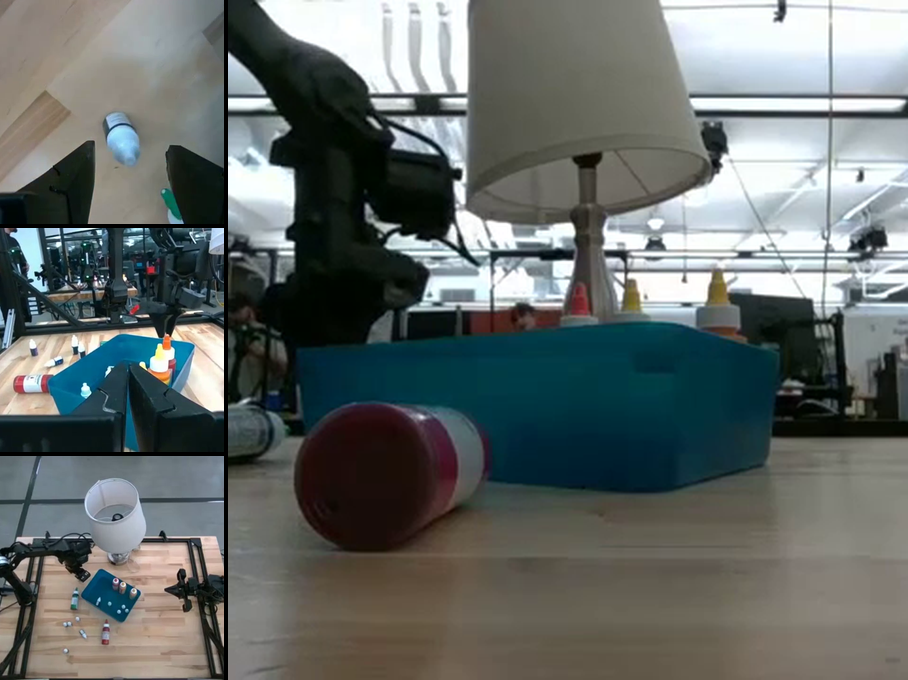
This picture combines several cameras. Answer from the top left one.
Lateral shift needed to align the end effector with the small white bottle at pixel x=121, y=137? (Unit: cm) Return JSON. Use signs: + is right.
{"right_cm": -0.6}

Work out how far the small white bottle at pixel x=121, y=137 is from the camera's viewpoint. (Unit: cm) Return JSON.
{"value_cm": 12.5}

